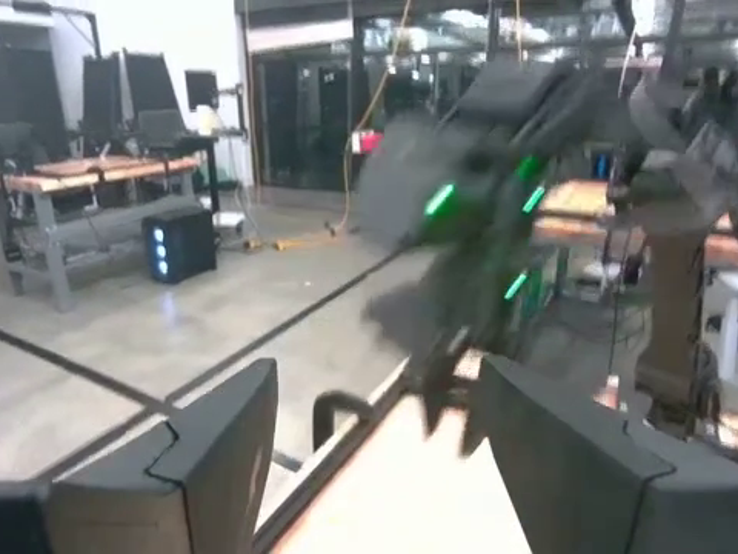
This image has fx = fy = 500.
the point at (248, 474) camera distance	8 centimetres.
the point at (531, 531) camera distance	9 centimetres.
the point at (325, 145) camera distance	574 centimetres.
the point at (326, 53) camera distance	538 centimetres.
